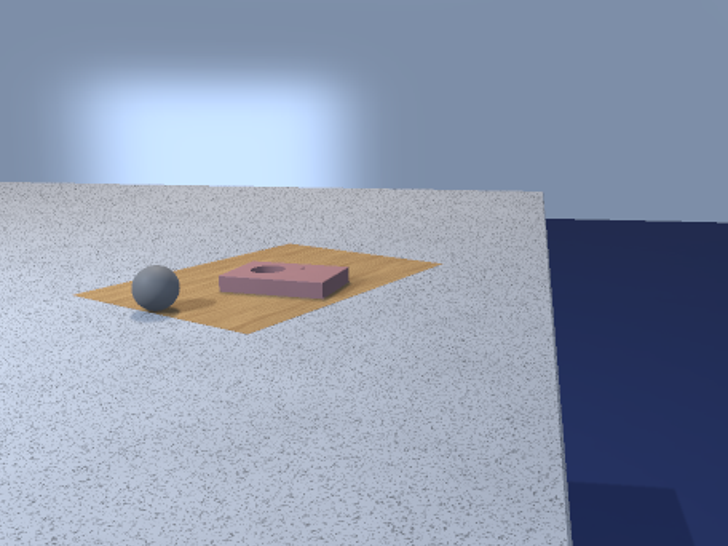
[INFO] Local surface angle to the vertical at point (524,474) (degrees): 90
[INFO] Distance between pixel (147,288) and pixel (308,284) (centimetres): 13.4
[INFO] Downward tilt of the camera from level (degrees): 13
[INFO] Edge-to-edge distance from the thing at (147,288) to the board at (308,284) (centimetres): 5.2
